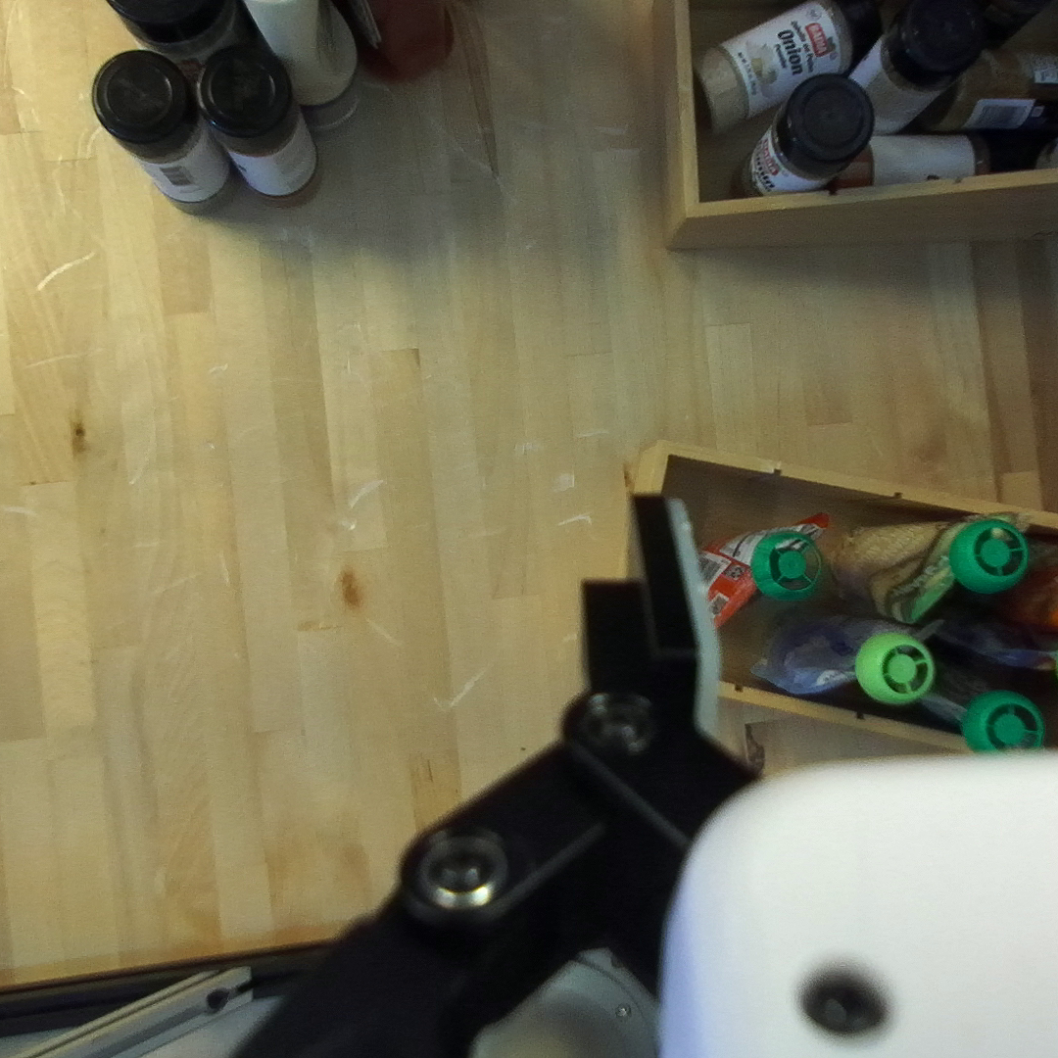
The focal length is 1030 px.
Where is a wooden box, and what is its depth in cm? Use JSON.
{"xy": [996, 196], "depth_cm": 53.5}
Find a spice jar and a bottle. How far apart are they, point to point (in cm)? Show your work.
Spice jar: at (245, 93), depth ≈ 48.1 cm
Bottle: at (140, 97), depth ≈ 47.9 cm
Gap in the image plane ≈ 4.8 cm
Depth gap = 48.1 − 47.9 = 0.2 cm
Distance = √(gap in the image plane² + depth gap²) = √(4.8² + 0.2²) = 4.8 cm
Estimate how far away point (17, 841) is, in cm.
57.2
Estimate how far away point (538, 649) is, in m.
0.598
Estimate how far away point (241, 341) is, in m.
0.587
